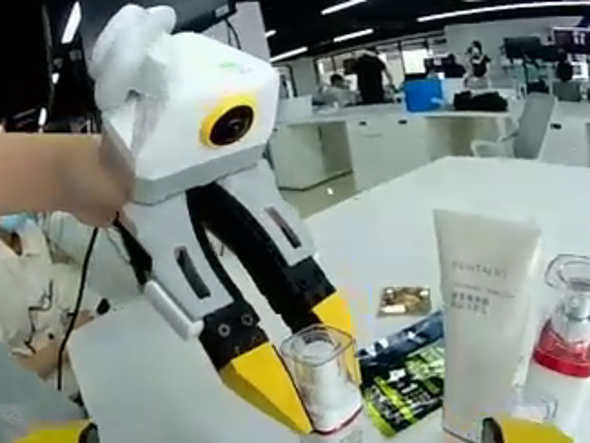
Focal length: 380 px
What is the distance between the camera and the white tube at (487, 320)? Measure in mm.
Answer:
182 mm.
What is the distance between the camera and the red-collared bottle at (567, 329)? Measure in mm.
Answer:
148 mm.
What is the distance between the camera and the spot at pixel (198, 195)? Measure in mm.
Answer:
195 mm.
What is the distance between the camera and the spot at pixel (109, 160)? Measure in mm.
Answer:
176 mm.
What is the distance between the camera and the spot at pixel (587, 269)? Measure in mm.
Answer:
147 mm.
